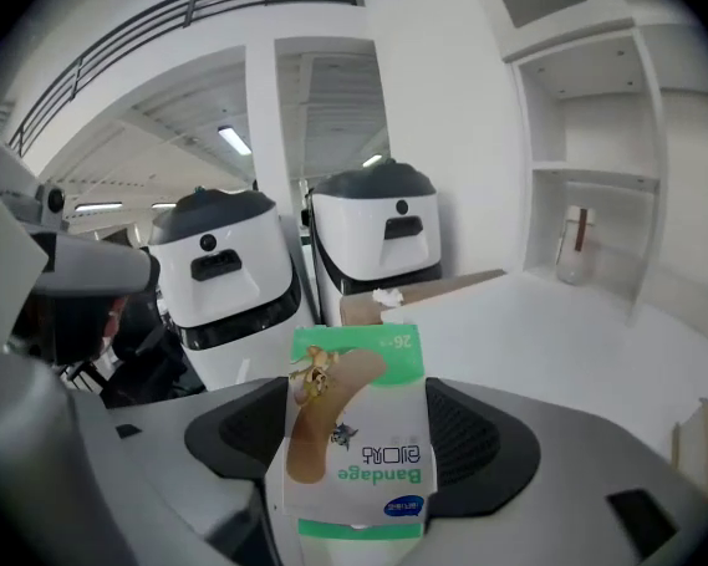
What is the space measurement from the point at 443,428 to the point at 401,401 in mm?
22

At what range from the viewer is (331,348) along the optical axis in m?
0.09

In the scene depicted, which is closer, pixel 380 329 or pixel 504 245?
pixel 380 329

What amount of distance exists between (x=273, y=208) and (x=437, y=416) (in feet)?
2.40

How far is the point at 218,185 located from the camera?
3449 mm

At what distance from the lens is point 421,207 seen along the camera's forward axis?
64.6 cm

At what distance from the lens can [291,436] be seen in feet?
0.24

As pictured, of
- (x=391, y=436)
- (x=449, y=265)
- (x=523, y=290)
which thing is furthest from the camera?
(x=449, y=265)

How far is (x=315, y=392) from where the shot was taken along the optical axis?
81 mm

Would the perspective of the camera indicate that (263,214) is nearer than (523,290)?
No

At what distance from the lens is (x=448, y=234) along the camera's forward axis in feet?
2.84

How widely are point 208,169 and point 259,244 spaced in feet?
12.85

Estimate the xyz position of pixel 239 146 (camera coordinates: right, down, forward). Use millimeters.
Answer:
(-1616, -1914, 2094)

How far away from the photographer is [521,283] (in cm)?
31.6

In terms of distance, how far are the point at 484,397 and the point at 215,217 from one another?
2.226ft

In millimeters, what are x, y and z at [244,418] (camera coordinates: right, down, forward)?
(-40, 48, 54)

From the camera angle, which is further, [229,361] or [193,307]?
[229,361]

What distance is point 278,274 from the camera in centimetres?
64.4

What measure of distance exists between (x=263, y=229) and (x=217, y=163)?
3.83m

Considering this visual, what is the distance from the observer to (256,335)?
618 millimetres

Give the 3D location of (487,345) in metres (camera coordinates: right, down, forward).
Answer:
(0.170, 0.080, 0.203)

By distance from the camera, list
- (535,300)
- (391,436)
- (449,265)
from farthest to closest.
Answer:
(449,265) > (535,300) > (391,436)
